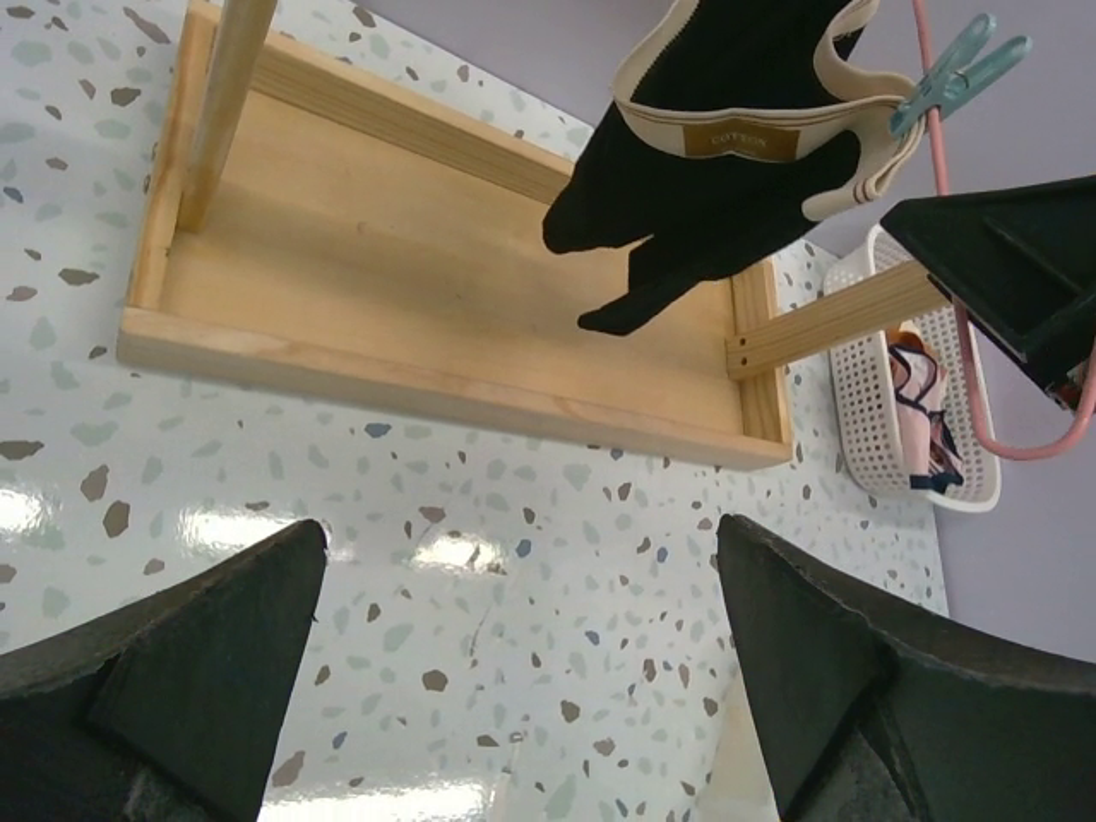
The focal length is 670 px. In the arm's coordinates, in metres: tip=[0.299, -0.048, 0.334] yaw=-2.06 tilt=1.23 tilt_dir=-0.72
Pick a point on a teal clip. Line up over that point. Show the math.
Teal clip: at (956, 77)
Spot straight below the gripper: (248, 595)
Error right in the image ~ 0.184 m
Error up in the image ~ 0.198 m
Image right, in the arm's axes = (cos(yaw), sin(yaw)) = (cos(-2.06), sin(-2.06)) = (-0.470, -0.883)
Image up, in the arm's axes = (-sin(yaw), cos(yaw)) = (0.883, -0.470)
Move = error right * image right + error up * image up = 0.184 * (-0.470, -0.883) + 0.198 * (0.883, -0.470) = (0.088, -0.256) m
Goal = tip + move = (0.299, -0.048) + (0.088, -0.256) = (0.387, -0.304) m
Distance to move = sqrt(0.088**2 + (-0.256)**2) = 0.271 m
Lined up to begin with (within 0.02 m)? 0.271 >= 0.02, so no
